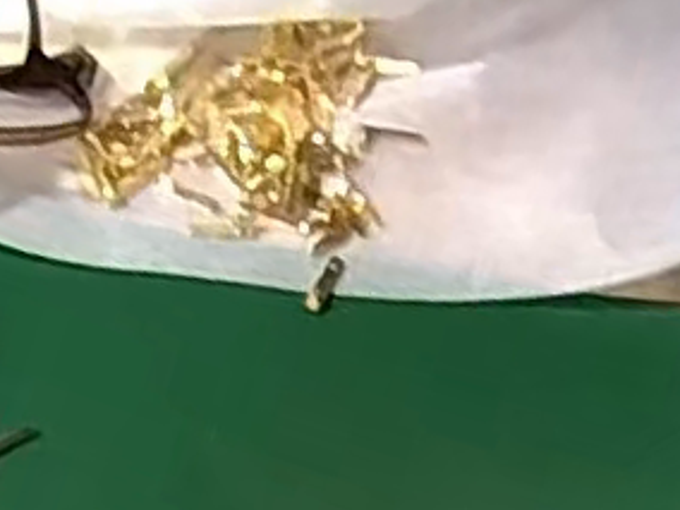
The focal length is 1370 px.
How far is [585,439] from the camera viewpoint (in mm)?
351

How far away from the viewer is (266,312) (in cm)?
36.5

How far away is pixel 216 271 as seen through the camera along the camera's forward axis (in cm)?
37.0

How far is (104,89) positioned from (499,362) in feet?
0.457

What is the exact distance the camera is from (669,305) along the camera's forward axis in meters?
0.388

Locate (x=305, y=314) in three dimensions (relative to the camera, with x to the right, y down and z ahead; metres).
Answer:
(-0.009, 0.016, 0.366)

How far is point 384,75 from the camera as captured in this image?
427 mm

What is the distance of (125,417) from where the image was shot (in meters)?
0.339

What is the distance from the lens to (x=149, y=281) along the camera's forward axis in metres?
0.365

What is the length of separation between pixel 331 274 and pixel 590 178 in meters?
0.079

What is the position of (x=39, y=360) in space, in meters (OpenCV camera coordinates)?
(-0.077, 0.027, 0.344)

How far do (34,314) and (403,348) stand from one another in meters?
0.097

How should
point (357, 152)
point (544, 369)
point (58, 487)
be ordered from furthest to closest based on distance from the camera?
1. point (357, 152)
2. point (544, 369)
3. point (58, 487)

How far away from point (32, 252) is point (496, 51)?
15.6 cm

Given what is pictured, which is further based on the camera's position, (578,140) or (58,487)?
(578,140)

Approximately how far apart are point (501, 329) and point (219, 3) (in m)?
0.122

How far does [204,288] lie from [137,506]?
0.067m

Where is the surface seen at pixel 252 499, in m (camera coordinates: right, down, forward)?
(-0.021, 0.059, 0.331)

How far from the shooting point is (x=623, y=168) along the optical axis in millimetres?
395

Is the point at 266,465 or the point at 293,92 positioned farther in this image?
the point at 293,92

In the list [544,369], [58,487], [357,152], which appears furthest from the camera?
[357,152]

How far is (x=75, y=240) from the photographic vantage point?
14.53 inches
